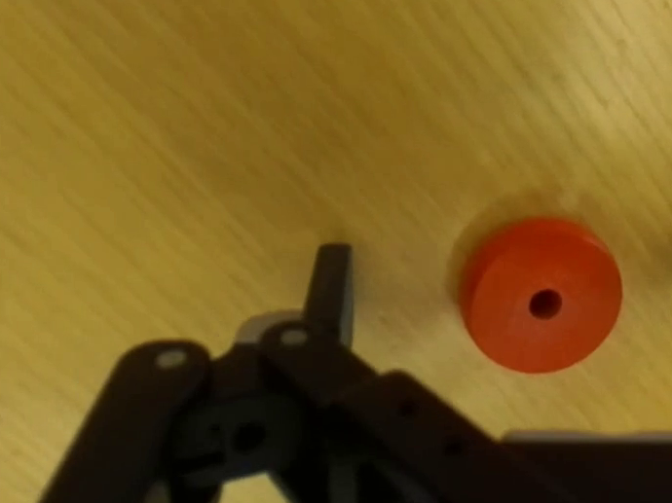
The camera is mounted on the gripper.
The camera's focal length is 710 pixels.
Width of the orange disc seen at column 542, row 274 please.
approximately 3.7 cm
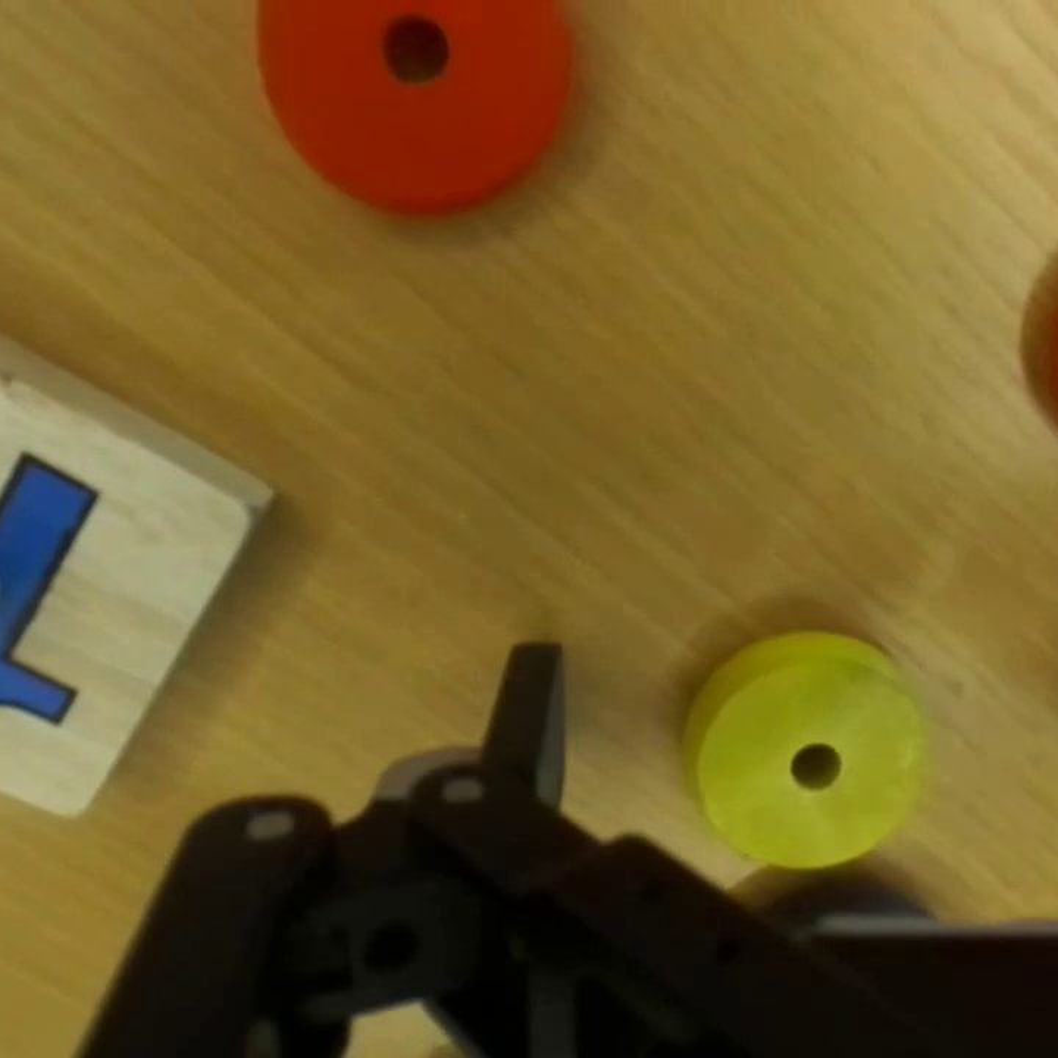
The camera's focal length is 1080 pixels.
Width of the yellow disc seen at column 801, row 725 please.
approximately 3.6 cm
